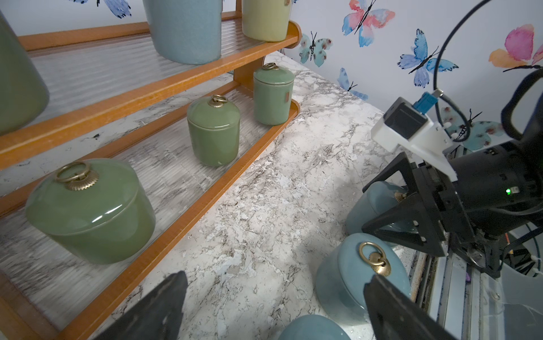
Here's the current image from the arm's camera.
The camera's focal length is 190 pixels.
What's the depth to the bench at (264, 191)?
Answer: 32 centimetres
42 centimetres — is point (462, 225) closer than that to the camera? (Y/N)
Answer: Y
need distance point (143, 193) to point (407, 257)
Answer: 38 centimetres
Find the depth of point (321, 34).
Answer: 72 centimetres
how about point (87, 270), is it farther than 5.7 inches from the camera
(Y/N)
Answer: Y
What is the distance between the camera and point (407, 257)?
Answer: 30 centimetres
